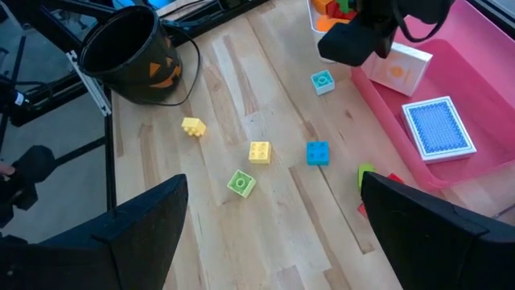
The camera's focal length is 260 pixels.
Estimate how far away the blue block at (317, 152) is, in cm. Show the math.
Real span ≈ 3.6 cm
Opposite edges: (317, 141), (317, 164)
Span in the image = 164 - 141 = 23 px
Distance = focal length · real span / span in the image = 260 · 3.6 / 23 = 40.7 cm
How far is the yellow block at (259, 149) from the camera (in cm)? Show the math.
Real span ≈ 3.5 cm
Opposite edges: (259, 142), (259, 163)
Span in the image = 163 - 142 = 21 px
Distance = focal length · real span / span in the image = 260 · 3.5 / 21 = 43.3 cm
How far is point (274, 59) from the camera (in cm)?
53.4
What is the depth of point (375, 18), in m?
0.314
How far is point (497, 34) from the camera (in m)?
0.361
